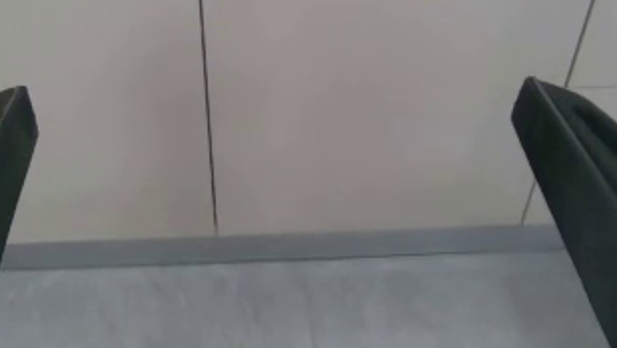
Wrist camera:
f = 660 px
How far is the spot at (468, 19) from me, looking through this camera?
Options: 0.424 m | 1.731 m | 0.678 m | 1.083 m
0.678 m
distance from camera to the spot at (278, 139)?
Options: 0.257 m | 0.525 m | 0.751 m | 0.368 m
0.751 m
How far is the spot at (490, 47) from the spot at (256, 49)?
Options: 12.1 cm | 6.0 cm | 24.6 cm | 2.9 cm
24.6 cm
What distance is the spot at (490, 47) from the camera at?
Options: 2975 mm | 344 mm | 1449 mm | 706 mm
706 mm
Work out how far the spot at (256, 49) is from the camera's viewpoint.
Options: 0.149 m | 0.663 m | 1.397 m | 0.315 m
0.663 m
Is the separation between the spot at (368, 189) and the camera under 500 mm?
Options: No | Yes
No
